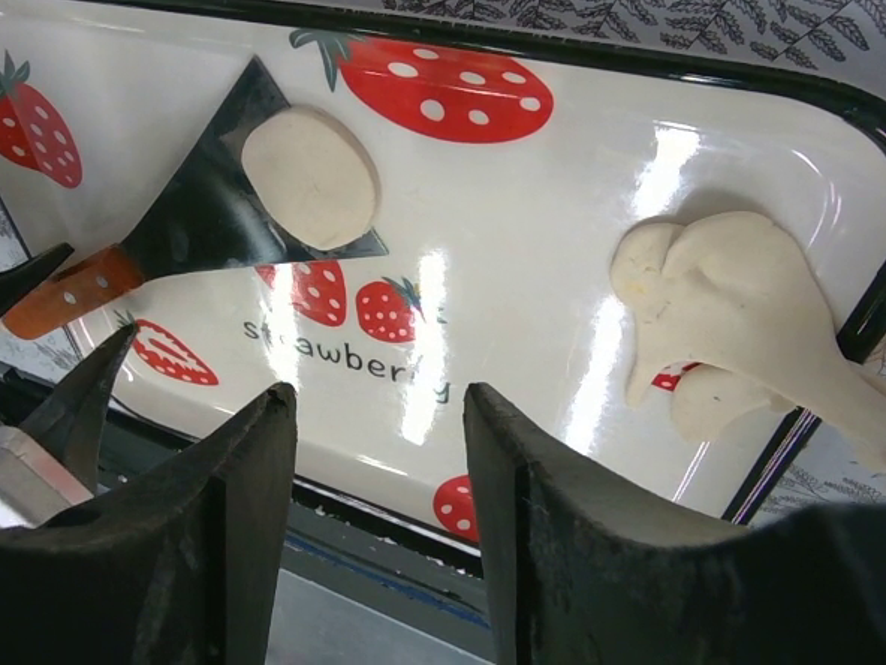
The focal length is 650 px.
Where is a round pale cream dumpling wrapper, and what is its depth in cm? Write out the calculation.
Position in the image: (304, 159)
Opposite edges: (273, 116), (355, 239)
Size in the image = √((355 − 273)² + (239 − 116)²) = 148 px
Real size ≈ 5.4 cm
Distance = focal length × real size / size in the image = 650 × 5.4 / 148 = 23.7 cm
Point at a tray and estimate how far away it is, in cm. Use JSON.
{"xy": [644, 137], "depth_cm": 18.0}
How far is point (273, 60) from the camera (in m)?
0.214
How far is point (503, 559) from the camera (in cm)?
10.0
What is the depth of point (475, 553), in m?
0.384
